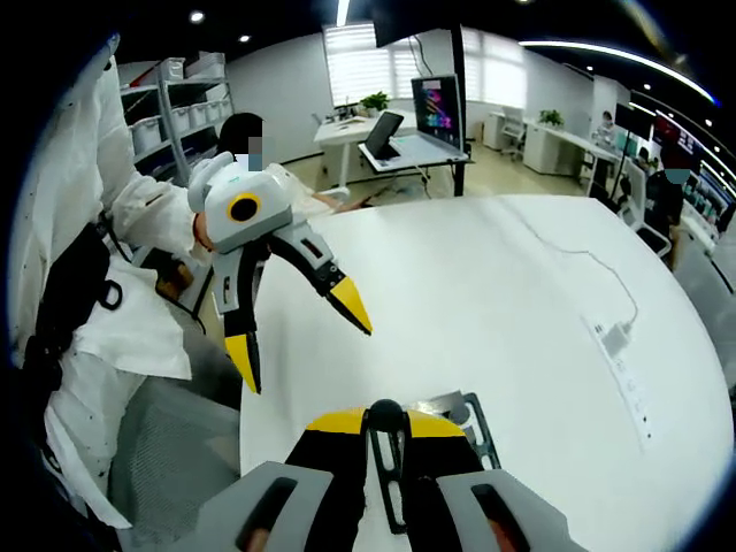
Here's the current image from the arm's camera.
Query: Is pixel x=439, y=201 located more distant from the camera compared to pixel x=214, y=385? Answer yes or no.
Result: yes
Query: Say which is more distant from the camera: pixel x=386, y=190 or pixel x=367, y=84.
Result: It's pixel x=367, y=84.
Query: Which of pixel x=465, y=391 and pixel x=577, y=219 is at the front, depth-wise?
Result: That's pixel x=465, y=391.
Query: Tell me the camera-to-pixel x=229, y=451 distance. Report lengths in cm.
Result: Around 24.7 cm.
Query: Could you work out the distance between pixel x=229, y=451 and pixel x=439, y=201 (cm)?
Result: ~70.5 cm
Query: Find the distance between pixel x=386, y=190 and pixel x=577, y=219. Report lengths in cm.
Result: 210.6 cm or so.
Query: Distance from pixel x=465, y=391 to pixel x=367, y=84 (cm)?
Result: roughly 436.5 cm
